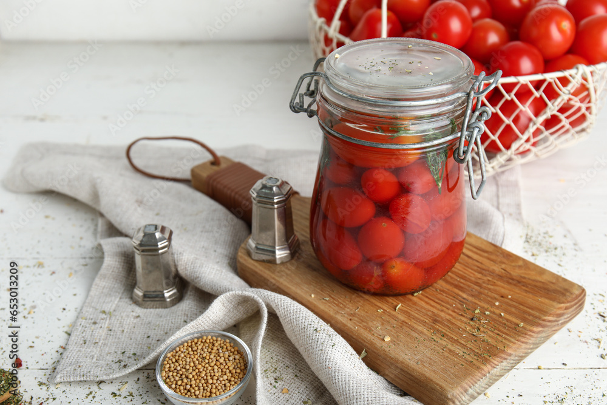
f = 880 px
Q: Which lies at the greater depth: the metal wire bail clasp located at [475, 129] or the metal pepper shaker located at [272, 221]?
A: The metal pepper shaker
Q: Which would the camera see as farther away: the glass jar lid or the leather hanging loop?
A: The leather hanging loop
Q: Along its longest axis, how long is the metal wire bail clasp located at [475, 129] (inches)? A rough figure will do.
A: Approximately 3 in
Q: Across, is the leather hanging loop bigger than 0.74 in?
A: Yes
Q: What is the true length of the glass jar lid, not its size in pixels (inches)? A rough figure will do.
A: Approximately 3 in
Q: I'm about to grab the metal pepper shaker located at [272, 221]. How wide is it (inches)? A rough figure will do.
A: Approximately 1 in
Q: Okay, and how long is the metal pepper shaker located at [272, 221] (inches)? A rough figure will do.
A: Approximately 2 in
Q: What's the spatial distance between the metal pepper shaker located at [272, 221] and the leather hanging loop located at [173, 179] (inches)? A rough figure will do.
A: Approximately 7 in
